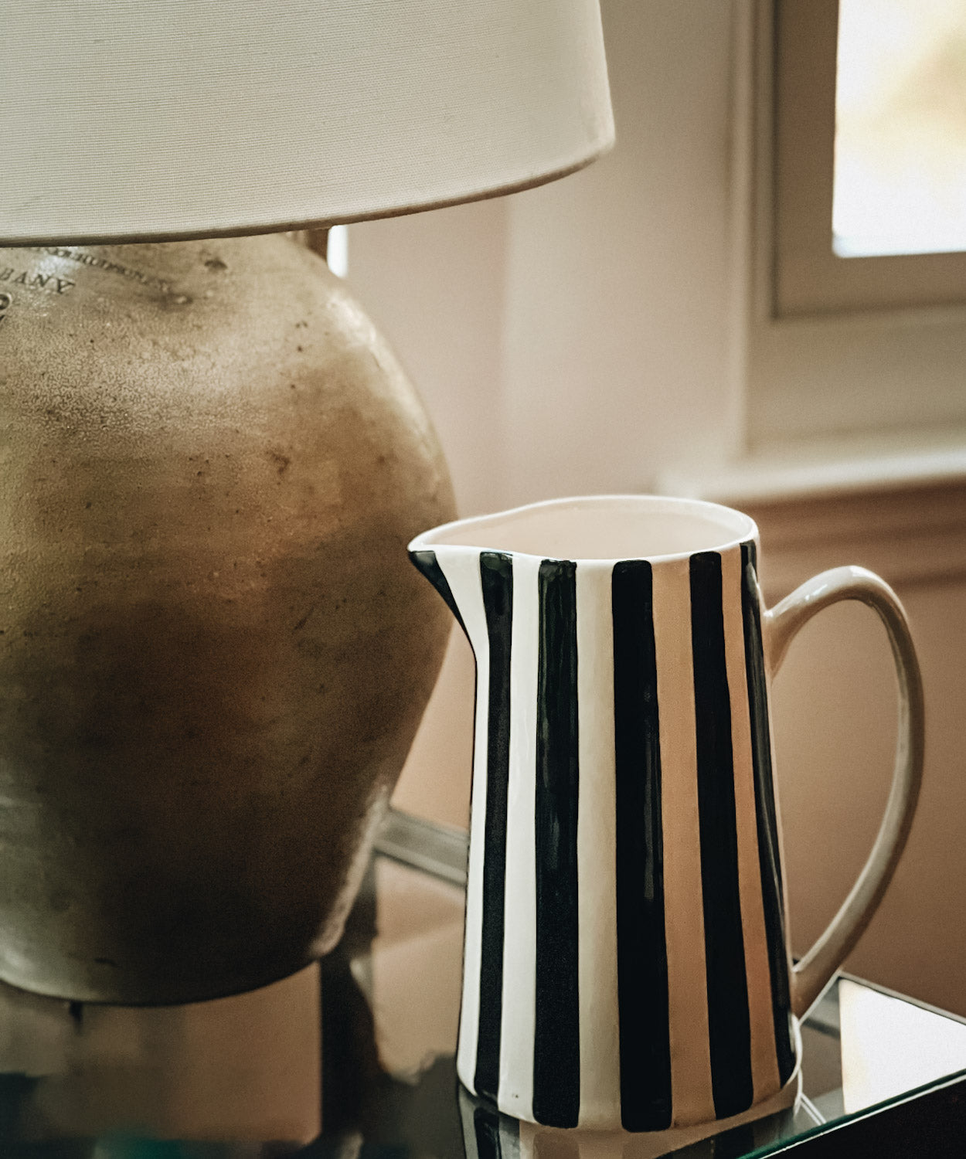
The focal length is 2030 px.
| Euclidean the pitcher spout @ (436, 579)–the pitcher handle @ (903, 772) (millimetres) | 186 |
| distance from camera to the pitcher rim (millimetres) | 738 |
| depth at the pitcher spout (millimetres) | 673 |
| the pitcher handle distance from lens (millimetres) | 724 |
| the striped pitcher @ (637, 811) / point (319, 350) distance (millimetres) | 195 |
| estimated depth of the striped pitcher @ (637, 811) (millimetres) | 650 |
| range the pitcher rim @ (592, 501) to point (611, 924) (millimetres) | 164 |
